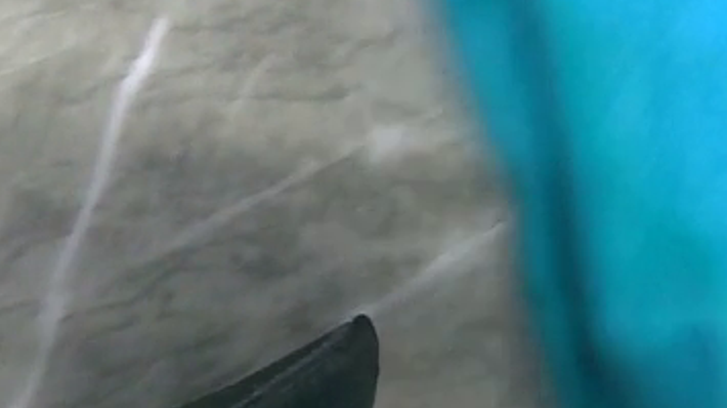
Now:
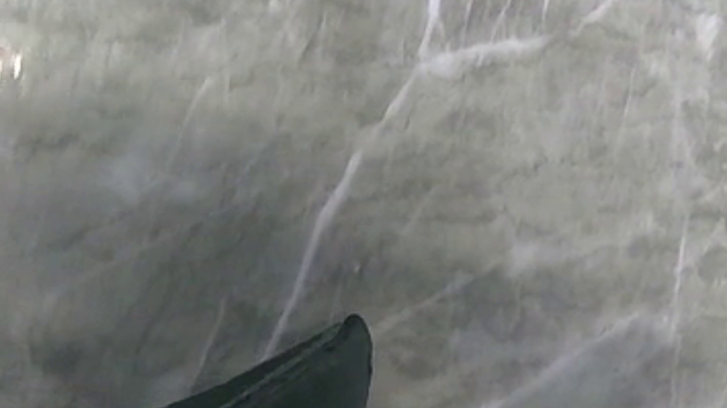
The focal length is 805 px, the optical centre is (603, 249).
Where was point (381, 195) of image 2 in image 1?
[199, 67]
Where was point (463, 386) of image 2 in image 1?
[326, 287]
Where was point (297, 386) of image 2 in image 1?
on the gripper
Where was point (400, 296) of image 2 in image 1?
[235, 184]
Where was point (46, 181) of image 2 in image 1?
out of view
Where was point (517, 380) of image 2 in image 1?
[392, 280]
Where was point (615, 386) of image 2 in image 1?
[513, 286]
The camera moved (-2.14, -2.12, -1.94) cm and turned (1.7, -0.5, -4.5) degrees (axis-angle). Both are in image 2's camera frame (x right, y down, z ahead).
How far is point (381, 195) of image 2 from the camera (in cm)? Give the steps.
Same point in image 1: (199, 67)
Lens distortion: small
Corrected for the turn = (199, 67) rotated by (-1.7, 0.5, 4.5) degrees = (225, 62)
Shift in x = 225 - 381 = -156 px
Pixels from centre = 225 - 603 = -378 px
Depth = (focal length * move right - pixels from centre * move ahead) / shift = (805 * (-2.14) - (-378) * (-1.94)) / (-156) = (-1722.7 - 733.32) / (-156) = -2456.02 / (-156) = 15.7 cm
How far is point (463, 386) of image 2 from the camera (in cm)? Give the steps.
Same point in image 1: (326, 287)
Lens distortion: small
Corrected for the turn = (326, 287) rotated by (-1.7, 0.5, 4.5) degrees = (330, 289)
Shift in x = 330 - 463 = -133 px
Pixels from centre = 330 - 603 = -273 px
Depth = (focal length * move right - pixels from centre * move ahead) / shift = (805 * (-2.14) - (-273) * (-1.94)) / (-133) = (-1722.7 - 529.62) / (-133) = -2252.32 / (-133) = 16.9 cm
